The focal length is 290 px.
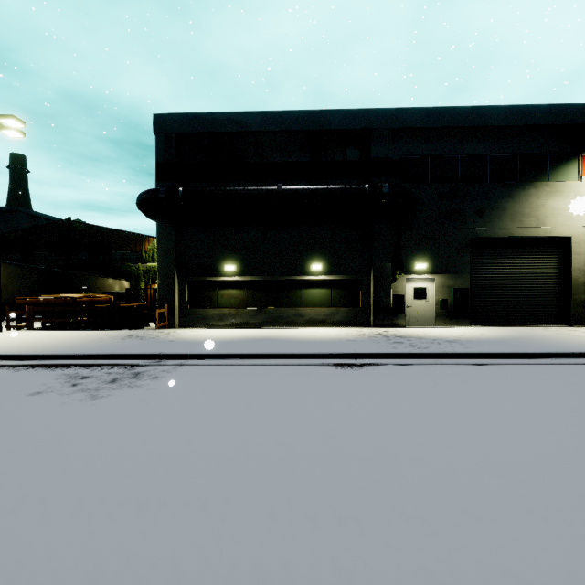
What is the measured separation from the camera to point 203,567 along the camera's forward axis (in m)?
2.30

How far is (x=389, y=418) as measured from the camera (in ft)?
16.1

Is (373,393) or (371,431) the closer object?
(371,431)

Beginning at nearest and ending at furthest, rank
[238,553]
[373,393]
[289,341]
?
[238,553]
[373,393]
[289,341]

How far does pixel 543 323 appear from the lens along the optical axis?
15117mm

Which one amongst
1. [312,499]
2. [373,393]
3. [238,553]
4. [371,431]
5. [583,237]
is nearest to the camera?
[238,553]

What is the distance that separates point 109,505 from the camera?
2951mm

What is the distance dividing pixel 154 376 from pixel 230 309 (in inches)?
311

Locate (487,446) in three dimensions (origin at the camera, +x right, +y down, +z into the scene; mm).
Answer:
(2665, 2103, 3994)

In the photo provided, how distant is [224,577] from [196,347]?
7.93m

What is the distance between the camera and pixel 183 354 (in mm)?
8805

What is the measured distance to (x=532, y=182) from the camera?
14797mm

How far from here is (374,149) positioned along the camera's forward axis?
1470cm

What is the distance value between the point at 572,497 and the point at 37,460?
6222 mm

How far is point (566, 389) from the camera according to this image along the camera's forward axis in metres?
6.18

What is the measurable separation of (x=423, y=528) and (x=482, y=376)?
5.69 m

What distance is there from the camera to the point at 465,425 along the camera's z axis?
4.62 m

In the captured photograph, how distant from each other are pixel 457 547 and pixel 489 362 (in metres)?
7.08

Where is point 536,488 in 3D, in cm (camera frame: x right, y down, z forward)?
(262, 211, 315)

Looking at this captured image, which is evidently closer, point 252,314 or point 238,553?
point 238,553

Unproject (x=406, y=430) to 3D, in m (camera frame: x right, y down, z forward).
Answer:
(1.73, 2.11, 4.45)

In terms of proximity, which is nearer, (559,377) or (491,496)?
(491,496)

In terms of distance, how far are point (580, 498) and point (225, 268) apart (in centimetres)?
1419
